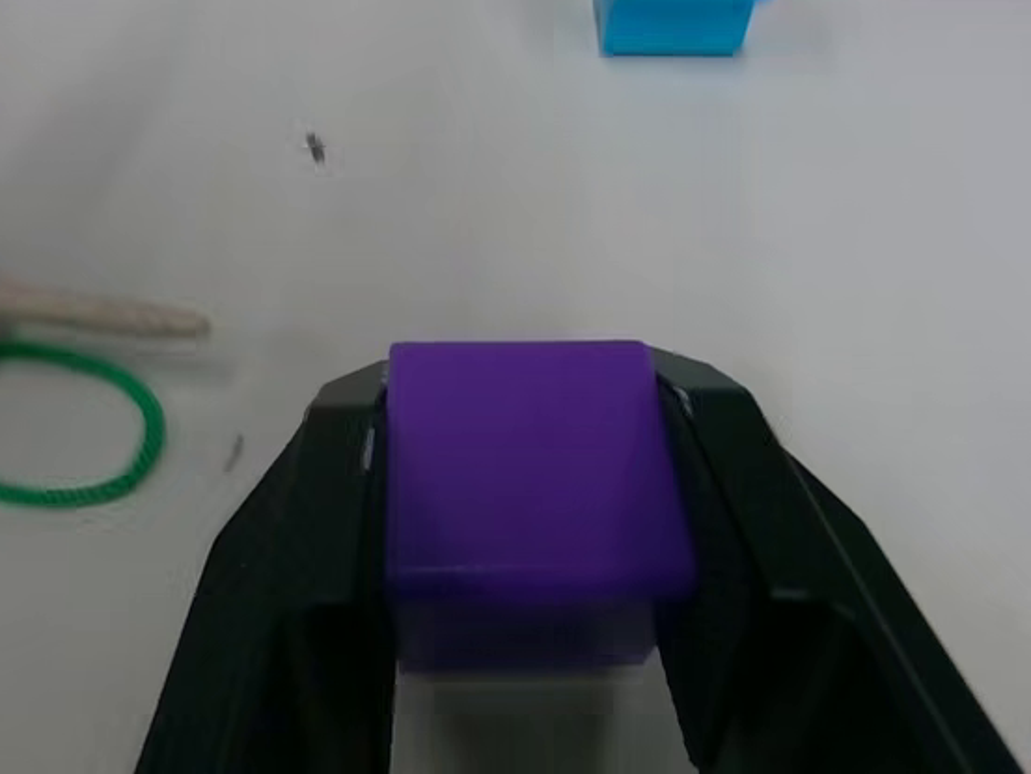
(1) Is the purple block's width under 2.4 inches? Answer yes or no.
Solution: yes
